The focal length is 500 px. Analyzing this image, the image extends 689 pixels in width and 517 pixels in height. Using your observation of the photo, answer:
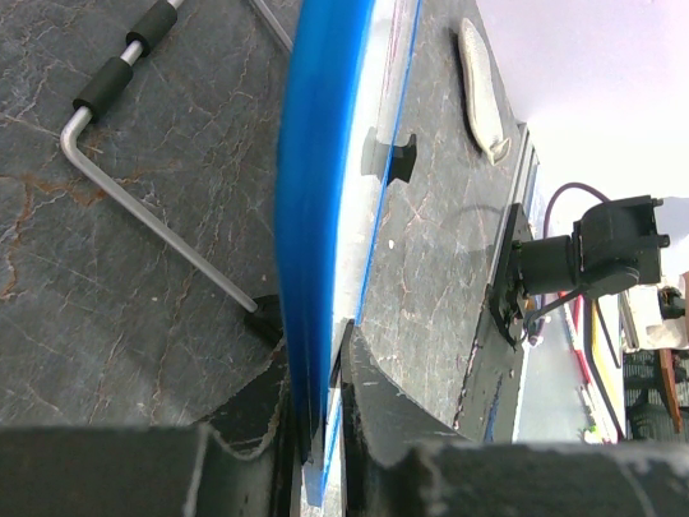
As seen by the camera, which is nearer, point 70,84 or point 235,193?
point 70,84

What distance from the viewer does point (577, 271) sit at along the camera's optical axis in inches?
20.90

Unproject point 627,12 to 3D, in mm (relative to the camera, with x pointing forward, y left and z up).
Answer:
(649, -357, 312)

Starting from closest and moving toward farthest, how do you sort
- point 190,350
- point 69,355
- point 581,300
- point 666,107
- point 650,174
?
point 69,355, point 190,350, point 666,107, point 650,174, point 581,300

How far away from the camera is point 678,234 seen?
18.63 inches

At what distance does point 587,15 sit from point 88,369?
0.732 meters

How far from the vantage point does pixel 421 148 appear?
1.414ft

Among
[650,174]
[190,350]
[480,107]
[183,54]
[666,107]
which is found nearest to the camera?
[190,350]

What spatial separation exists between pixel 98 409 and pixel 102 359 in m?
0.017

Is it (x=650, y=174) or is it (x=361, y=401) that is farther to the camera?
(x=650, y=174)

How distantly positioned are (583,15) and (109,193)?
691 millimetres

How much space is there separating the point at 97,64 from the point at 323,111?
0.160 m

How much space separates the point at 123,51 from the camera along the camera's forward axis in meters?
0.196

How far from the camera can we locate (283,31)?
0.287m

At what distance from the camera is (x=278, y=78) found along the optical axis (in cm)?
27.7

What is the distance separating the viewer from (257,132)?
25.5 cm

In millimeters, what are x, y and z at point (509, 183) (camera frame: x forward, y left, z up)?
(658, -214, 97)

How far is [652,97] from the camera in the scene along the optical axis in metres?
0.717

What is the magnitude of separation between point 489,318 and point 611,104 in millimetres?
441

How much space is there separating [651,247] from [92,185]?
18.96 inches

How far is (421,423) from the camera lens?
86 millimetres

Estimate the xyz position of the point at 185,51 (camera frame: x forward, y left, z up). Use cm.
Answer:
(22.3, 7.1, 9.2)

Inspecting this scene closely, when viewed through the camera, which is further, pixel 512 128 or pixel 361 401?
pixel 512 128
